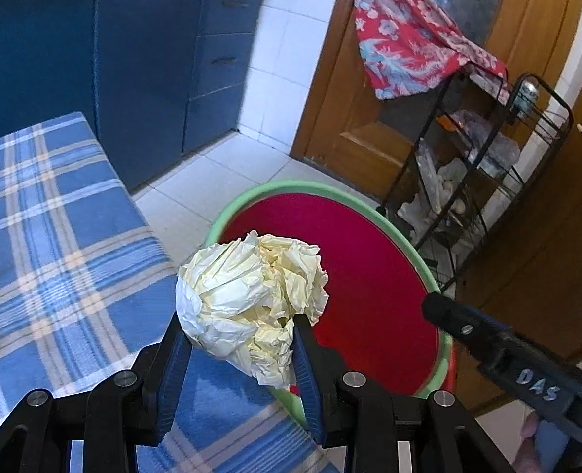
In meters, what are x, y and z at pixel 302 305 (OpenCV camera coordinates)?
(0.005, 0.026, 0.114)

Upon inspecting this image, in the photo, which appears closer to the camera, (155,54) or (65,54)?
(65,54)

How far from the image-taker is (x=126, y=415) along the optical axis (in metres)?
0.057

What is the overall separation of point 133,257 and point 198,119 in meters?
1.011

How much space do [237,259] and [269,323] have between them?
26 mm

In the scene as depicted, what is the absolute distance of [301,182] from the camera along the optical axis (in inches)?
12.49

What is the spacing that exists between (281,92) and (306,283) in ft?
4.137

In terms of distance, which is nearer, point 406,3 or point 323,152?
point 406,3

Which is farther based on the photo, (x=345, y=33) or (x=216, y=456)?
(x=345, y=33)

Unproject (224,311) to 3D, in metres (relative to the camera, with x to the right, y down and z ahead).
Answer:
(-0.022, 0.026, 0.100)

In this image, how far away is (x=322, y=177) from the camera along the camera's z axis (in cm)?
133.8

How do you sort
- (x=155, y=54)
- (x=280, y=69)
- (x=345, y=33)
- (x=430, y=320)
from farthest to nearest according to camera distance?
(x=280, y=69)
(x=345, y=33)
(x=155, y=54)
(x=430, y=320)

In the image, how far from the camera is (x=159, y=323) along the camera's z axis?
0.534 feet

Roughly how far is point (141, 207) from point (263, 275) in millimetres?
952

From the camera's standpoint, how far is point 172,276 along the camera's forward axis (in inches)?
7.38

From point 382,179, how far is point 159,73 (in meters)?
0.961

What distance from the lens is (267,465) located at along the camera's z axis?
12.6cm

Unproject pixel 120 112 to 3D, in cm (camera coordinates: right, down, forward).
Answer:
(-45.1, -34.4, 68.3)

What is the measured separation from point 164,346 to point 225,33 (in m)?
1.124

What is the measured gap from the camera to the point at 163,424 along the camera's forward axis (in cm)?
6.4

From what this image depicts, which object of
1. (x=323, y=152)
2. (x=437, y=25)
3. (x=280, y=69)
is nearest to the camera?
(x=437, y=25)

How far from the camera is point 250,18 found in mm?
958

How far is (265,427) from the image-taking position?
0.462ft
